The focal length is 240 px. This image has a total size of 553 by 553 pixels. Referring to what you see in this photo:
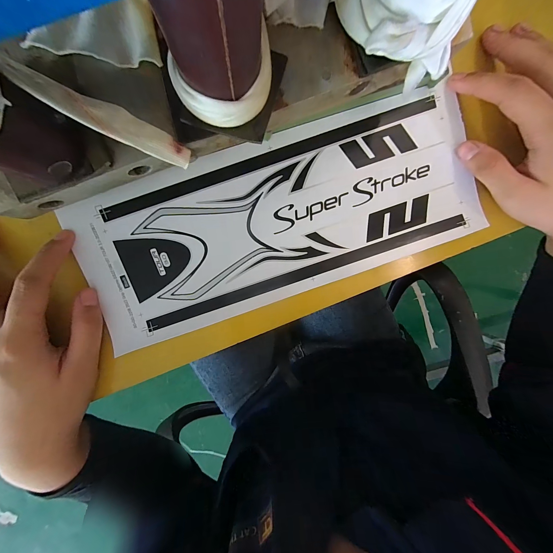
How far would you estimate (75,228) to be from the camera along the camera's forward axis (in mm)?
180

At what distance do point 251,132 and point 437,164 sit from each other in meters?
0.156

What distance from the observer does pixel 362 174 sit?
7.63 inches

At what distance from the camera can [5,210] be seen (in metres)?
0.140

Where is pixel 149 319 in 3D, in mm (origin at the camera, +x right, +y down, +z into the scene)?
(-101, 34, 192)

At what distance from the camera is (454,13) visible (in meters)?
0.115

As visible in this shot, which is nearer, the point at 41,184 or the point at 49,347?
the point at 41,184

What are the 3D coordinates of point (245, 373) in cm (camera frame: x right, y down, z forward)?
(-5.8, 17.8, 44.4)

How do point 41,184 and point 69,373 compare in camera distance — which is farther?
point 69,373

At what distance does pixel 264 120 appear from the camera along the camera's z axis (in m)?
0.141

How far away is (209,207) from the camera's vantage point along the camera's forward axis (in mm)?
187

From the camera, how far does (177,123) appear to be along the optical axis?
13.9 cm

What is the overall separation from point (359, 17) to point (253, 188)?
10.9 centimetres

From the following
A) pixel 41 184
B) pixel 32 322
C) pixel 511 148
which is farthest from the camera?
pixel 511 148

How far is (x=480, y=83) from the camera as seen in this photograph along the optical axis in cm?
17.5

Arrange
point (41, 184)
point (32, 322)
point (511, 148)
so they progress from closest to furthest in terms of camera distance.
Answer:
point (41, 184) → point (32, 322) → point (511, 148)

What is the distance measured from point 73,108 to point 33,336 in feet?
0.461

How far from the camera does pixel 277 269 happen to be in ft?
0.644

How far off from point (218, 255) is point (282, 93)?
11.6 centimetres

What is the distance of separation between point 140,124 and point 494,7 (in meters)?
0.449

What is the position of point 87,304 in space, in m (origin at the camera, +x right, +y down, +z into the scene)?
(-0.139, 0.021, 0.179)

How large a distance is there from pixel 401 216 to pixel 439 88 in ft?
0.332
